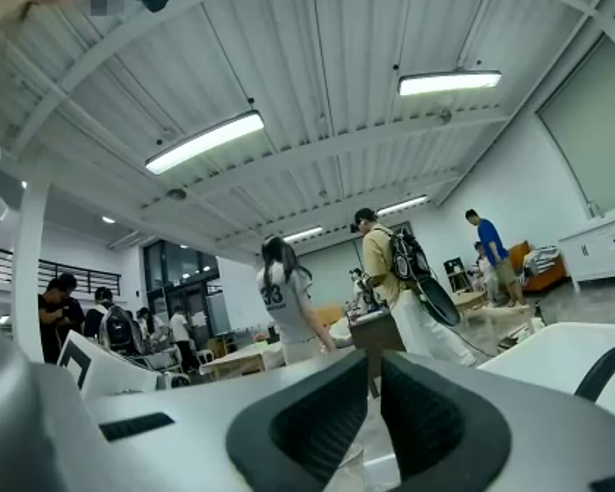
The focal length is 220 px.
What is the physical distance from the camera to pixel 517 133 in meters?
2.246

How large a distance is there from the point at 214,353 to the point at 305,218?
13.605ft

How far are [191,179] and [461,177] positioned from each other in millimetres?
5026

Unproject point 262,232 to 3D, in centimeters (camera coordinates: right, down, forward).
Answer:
(-94.5, -28.9, 480.9)

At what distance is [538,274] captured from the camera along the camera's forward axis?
2.014m

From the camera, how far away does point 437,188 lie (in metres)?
4.307

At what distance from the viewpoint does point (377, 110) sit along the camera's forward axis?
2.243 m

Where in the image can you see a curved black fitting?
[612,369]

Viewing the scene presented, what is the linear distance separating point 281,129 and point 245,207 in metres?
1.796

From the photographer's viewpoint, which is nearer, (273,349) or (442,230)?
(273,349)

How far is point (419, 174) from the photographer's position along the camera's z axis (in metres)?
4.046

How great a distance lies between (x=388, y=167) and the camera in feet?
11.734

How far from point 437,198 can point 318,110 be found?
366.1 centimetres

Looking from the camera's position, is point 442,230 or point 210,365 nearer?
point 210,365

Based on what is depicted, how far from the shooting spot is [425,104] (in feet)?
7.139

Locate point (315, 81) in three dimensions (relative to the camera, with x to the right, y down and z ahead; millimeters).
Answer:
(-3, -1517, 1802)

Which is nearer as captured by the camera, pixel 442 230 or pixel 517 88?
pixel 517 88

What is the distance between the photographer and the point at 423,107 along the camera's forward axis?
7.327ft
